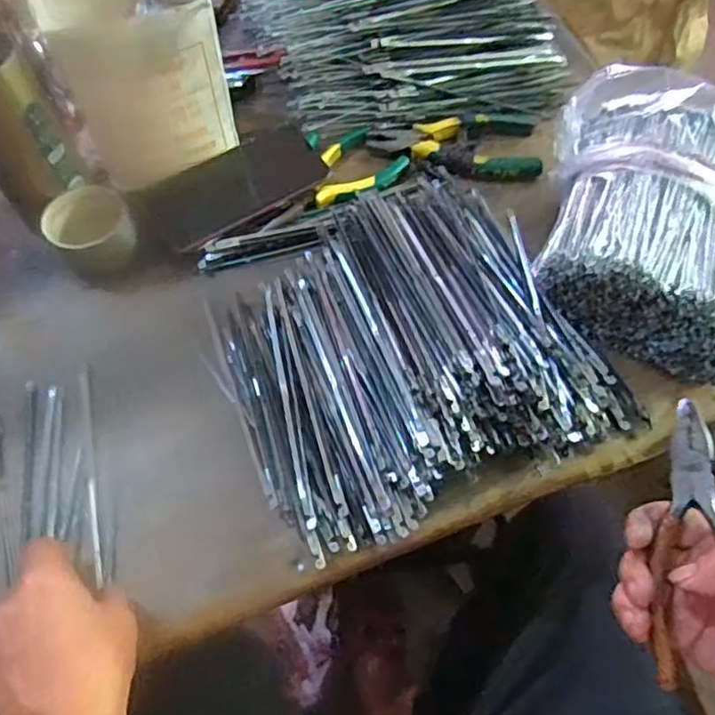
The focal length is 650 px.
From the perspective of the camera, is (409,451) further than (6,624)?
Yes

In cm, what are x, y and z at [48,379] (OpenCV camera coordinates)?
(-23.4, 1.6, 50.1)

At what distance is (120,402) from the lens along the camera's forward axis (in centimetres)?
49.5

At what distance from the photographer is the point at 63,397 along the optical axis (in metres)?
0.496

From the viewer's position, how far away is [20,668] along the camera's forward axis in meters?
0.332

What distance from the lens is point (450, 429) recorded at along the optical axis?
0.407 m

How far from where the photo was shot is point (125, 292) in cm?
53.4

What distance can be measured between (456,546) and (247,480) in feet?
2.210

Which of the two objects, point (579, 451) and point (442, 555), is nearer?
point (579, 451)

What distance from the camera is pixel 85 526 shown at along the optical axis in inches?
17.64

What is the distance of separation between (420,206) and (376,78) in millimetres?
155

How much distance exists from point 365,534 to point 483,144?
14.95 inches

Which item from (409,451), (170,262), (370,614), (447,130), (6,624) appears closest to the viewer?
(6,624)

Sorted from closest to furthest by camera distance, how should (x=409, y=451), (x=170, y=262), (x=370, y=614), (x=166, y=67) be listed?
(x=409, y=451) → (x=166, y=67) → (x=170, y=262) → (x=370, y=614)

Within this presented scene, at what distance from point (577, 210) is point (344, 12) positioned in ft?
0.910

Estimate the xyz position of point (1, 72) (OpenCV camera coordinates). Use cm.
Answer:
(-23.7, -19.0, 43.8)

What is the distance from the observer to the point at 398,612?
3.381 ft

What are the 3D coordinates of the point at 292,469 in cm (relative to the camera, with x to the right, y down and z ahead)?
(-4.5, 7.8, 45.4)

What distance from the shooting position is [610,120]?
1.707ft

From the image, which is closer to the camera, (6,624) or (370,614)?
(6,624)

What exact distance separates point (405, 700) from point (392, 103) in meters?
0.777

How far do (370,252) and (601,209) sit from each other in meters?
0.172

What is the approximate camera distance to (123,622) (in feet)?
1.198
